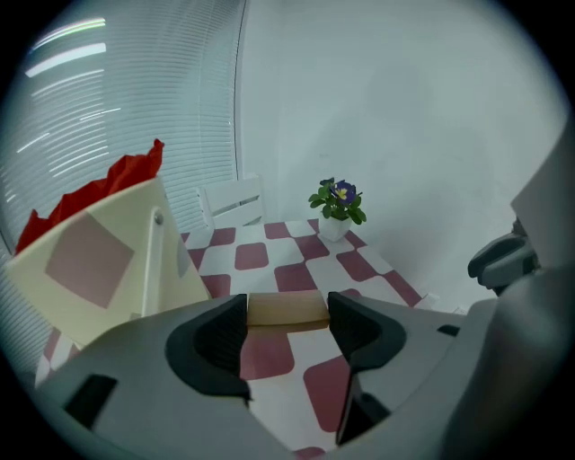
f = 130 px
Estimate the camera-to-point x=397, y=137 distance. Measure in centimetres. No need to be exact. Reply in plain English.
Point x=397, y=137 sits about 40cm away.
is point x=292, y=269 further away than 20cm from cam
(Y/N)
Y
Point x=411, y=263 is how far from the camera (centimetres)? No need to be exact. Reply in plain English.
Point x=411, y=263 sits about 54cm away.
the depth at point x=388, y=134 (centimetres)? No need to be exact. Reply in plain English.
Looks like 41cm.
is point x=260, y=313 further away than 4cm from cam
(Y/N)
Y
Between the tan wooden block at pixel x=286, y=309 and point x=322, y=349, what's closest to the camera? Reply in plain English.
The tan wooden block at pixel x=286, y=309, by the look of it.
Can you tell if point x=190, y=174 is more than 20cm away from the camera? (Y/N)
Y
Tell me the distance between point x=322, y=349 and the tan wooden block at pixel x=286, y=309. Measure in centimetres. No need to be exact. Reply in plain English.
Somewhere around 11cm.
